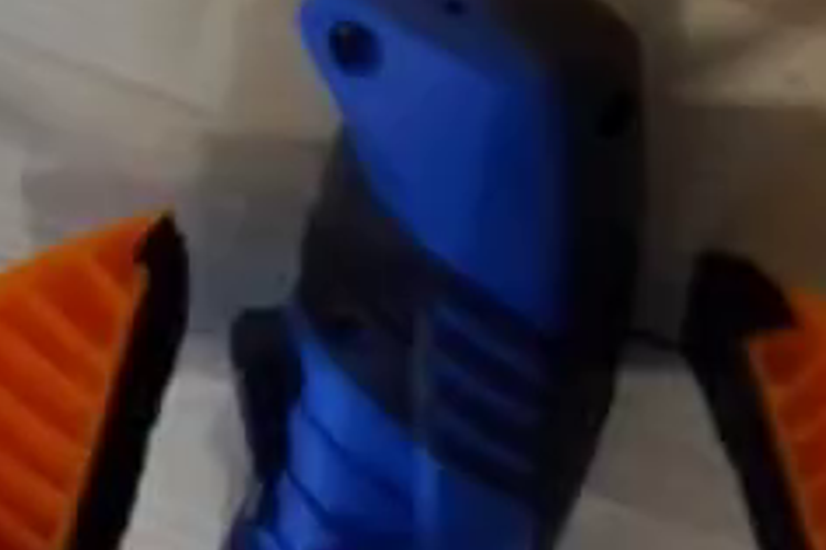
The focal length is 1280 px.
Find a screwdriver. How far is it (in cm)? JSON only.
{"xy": [432, 390], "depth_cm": 17.0}
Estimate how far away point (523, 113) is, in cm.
15.7
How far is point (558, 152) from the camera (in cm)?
15.6
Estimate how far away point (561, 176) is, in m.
0.16
